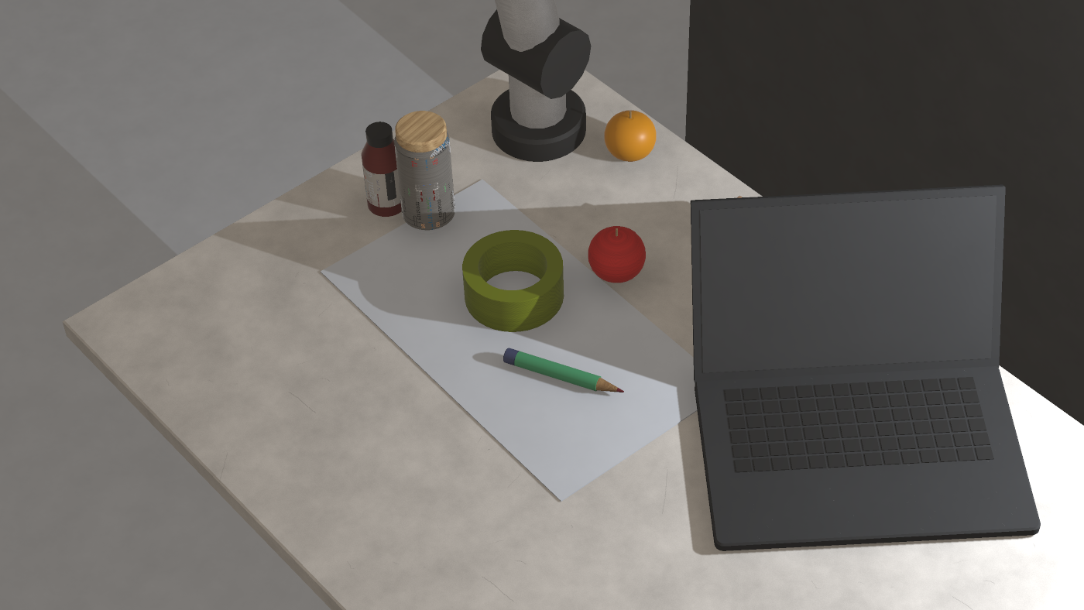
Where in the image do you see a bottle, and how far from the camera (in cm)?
(381, 170), 226.2 cm

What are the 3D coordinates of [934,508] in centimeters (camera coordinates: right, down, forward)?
(39.2, 20.3, 199.0)

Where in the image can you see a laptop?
(855,369)

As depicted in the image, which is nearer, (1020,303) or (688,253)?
(688,253)

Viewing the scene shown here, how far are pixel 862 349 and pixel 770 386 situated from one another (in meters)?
0.106

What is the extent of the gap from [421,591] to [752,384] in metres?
0.422

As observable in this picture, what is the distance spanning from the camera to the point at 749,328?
2094mm

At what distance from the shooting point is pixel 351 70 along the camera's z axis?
349.3 cm

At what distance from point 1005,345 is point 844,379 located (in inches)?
20.58

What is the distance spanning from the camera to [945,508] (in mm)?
1989

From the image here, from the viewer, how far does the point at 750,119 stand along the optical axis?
8.986ft

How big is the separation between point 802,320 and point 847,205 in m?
0.132

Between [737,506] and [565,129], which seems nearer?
[737,506]

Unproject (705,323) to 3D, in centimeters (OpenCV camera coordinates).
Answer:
(17.2, 2.0, 209.0)

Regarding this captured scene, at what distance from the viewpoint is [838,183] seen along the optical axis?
2657 mm

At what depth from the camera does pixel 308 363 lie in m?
2.163

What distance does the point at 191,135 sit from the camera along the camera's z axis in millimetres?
3388

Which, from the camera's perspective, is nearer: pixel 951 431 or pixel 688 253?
pixel 951 431

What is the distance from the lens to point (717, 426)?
2070 millimetres
